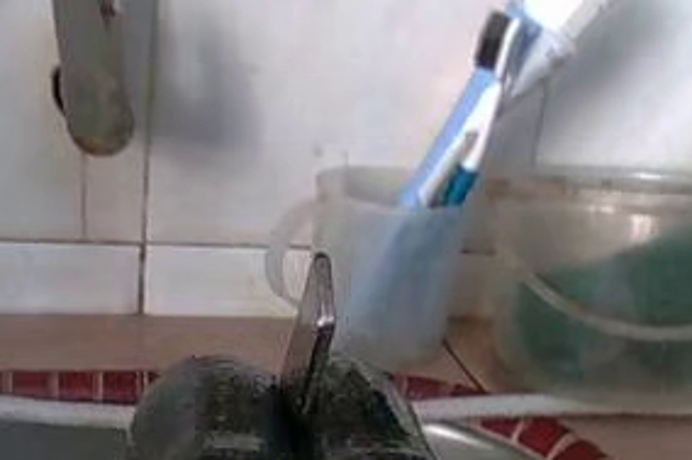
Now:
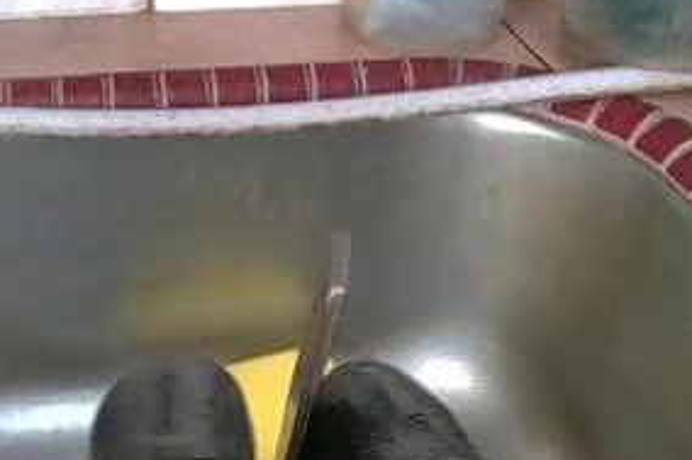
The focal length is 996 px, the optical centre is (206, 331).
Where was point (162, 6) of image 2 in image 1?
[149, 310]
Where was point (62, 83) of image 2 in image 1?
[57, 377]
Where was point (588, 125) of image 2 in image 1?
[513, 441]
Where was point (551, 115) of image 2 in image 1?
[482, 430]
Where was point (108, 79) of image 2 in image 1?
[98, 375]
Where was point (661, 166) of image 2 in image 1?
out of view
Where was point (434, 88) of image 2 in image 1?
hidden
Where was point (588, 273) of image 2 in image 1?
out of view
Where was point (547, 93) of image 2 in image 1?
[476, 412]
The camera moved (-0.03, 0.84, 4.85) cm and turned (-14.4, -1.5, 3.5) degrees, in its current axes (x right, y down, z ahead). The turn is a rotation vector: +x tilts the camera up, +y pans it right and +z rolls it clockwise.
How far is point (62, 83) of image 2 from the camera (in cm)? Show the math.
Same point in image 1: (57, 377)
Lens distortion: small
Without the rotation = (57, 377) rotated by (14.4, 1.5, -3.5) degrees = (76, 133)
Disparity in y = 133 - 83 = 50 px
Pixels from centre = 133 - 331 = -198 px
Depth = (focal length · move down - pixels from centre · move ahead) / disparity = (996 · 0.84 - (-198) · 4.85) / 50 = (836.64 - (-960.3)) / 50 = 1796.94 / 50 = 35.9 cm
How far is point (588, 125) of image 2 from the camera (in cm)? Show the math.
Same point in image 1: (513, 441)
Lens distortion: small
Without the rotation = (513, 441) rotated by (14.4, 1.5, -3.5) degrees = (542, 169)
Disparity in x = 542 - 588 = -46 px
Pixels from centre = 542 - 206 = 336 px
Depth = (focal length · move right - pixels from centre · move ahead) / disparity = (996 · (-0.03) - 336 · 4.85) / (-46) = (-29.88 - 1629.6) / (-46) = -1659.48 / (-46) = 36.1 cm
